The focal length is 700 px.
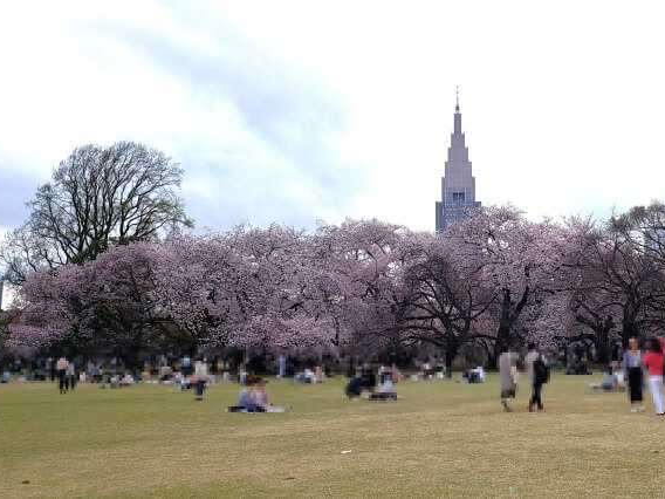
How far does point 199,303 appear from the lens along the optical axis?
1753 inches

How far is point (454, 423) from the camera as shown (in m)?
13.6

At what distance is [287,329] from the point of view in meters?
42.0

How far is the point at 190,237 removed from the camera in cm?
4789

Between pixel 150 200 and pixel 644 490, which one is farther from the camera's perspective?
pixel 150 200

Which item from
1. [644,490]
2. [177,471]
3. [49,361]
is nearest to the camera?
[644,490]

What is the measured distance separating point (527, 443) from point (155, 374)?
101ft

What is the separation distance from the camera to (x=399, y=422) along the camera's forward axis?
14202mm

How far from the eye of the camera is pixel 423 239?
163ft

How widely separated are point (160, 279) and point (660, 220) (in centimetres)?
3319

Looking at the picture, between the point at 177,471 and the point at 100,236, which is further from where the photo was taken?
the point at 100,236

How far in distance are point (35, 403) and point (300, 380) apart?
12563 mm

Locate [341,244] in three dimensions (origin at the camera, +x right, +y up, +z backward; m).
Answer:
(0.63, 0.37, -50.20)

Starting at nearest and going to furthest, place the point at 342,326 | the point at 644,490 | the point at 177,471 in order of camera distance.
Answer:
the point at 644,490 < the point at 177,471 < the point at 342,326

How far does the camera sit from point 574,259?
4646cm

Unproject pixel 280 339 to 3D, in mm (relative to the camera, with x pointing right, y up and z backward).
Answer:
(-3073, -5281, -41302)

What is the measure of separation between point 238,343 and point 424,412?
88.6 feet

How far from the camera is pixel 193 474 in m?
8.73

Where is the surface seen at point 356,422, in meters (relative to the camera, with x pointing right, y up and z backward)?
(0.49, -3.54, -14.39)

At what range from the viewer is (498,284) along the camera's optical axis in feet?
155

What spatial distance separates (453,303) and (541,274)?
6291 mm

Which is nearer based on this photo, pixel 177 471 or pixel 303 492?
pixel 303 492

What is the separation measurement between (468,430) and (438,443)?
5.59ft
